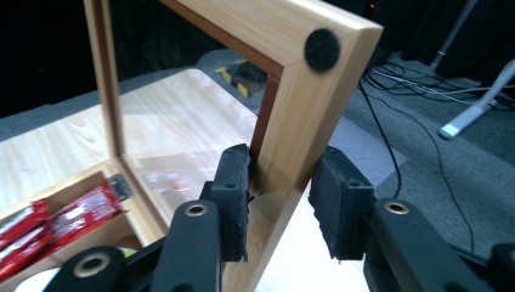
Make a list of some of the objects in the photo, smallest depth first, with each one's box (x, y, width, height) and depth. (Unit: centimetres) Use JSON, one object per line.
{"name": "red snack packet", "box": [0, 234, 52, 48], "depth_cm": 23.6}
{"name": "red snack packet", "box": [0, 200, 49, 51], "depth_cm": 25.6}
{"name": "white metal stand leg", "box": [438, 60, 77, 79], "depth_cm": 140.9}
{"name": "white metal stand leg", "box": [431, 0, 46, 68], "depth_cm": 157.2}

